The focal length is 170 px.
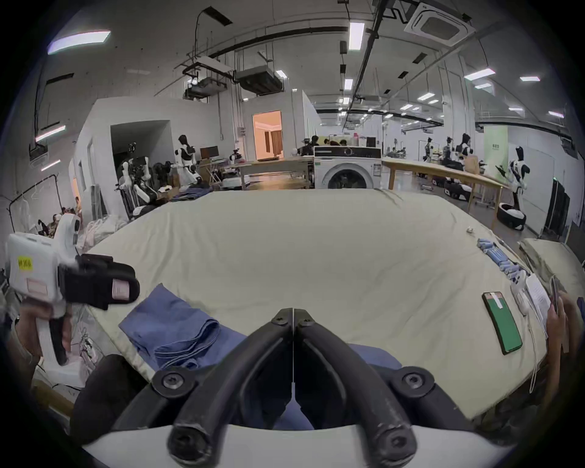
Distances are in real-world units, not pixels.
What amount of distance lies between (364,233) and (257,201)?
1.937 ft

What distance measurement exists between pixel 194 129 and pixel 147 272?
19.187ft

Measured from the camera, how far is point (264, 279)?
14.04 inches

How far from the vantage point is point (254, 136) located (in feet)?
18.985

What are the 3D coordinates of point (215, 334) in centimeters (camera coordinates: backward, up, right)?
(-20.2, -14.0, -10.8)

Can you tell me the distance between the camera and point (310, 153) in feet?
8.623

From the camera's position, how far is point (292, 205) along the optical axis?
0.778 meters

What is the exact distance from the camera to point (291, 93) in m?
4.848

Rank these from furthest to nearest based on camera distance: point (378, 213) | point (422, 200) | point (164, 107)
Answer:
point (164, 107)
point (422, 200)
point (378, 213)

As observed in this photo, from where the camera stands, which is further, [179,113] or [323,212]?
[179,113]

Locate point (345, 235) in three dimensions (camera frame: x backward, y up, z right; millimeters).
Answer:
(-499, -4, 157)

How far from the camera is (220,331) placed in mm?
209

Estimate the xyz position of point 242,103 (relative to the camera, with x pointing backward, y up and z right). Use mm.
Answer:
(-5154, 4930, -1871)

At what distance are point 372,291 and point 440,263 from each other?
22.9cm

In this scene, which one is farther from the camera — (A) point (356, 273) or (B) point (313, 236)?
(B) point (313, 236)

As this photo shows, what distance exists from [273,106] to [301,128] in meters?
1.352

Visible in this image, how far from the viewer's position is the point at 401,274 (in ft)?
1.073

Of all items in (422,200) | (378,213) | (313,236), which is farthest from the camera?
(422,200)

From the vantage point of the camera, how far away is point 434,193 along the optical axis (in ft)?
10.590

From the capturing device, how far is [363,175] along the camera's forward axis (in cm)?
134.5

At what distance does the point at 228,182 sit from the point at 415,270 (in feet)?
13.591

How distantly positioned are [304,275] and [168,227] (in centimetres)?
65.7

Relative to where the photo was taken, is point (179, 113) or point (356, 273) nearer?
point (356, 273)
